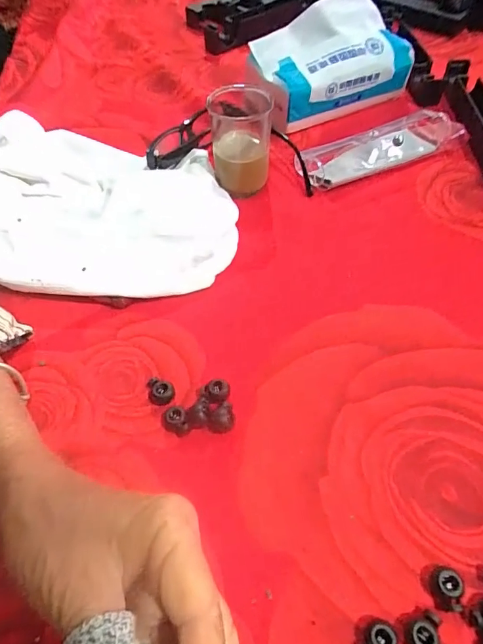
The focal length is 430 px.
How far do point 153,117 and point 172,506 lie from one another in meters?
0.44

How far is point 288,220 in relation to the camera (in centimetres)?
38.0

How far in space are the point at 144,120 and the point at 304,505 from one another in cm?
42.9

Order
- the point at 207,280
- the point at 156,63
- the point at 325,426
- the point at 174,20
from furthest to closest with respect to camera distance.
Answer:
the point at 174,20, the point at 156,63, the point at 207,280, the point at 325,426

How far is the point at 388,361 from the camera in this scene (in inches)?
11.62

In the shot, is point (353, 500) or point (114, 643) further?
point (353, 500)

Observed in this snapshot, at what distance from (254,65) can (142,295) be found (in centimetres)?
28.0

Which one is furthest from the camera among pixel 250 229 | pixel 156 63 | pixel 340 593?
pixel 156 63

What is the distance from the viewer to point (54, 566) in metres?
0.16

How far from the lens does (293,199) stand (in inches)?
15.55

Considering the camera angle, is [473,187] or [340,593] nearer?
[340,593]

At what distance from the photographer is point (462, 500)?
24.5 cm

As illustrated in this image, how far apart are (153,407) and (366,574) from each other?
0.16m

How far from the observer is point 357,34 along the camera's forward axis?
422mm

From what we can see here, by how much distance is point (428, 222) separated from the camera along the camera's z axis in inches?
14.39

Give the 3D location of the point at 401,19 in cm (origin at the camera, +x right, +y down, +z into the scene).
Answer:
(20.7, -39.0, 55.5)

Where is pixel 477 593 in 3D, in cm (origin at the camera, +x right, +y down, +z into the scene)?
(12.0, 13.9, 21.9)

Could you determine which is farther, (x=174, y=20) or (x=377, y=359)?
(x=174, y=20)

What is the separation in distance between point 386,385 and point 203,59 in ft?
1.61

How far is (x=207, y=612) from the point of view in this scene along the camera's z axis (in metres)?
0.15

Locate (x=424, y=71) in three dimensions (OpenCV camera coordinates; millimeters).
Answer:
(196, -269, 461)

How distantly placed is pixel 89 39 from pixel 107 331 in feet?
1.56

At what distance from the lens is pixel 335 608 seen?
21.9cm
